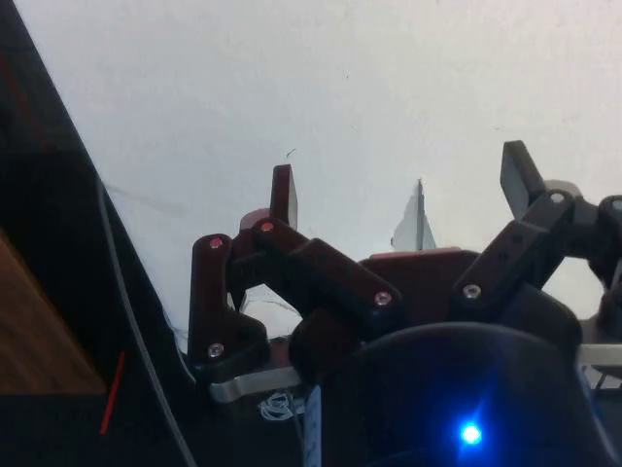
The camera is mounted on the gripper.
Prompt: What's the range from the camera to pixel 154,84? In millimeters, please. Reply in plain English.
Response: 611 millimeters from the camera.

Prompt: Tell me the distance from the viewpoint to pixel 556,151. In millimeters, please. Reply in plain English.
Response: The depth is 656 millimeters.

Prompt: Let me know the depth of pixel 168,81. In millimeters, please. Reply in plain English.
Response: 607 millimeters or so.

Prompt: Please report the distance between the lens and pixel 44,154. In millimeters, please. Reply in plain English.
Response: Depth: 1498 millimeters.

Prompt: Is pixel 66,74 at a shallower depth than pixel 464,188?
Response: Yes.

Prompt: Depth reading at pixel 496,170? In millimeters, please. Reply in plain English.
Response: 679 millimeters, roughly.

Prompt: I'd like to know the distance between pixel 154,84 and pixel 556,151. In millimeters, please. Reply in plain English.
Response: I'd say 438 millimeters.

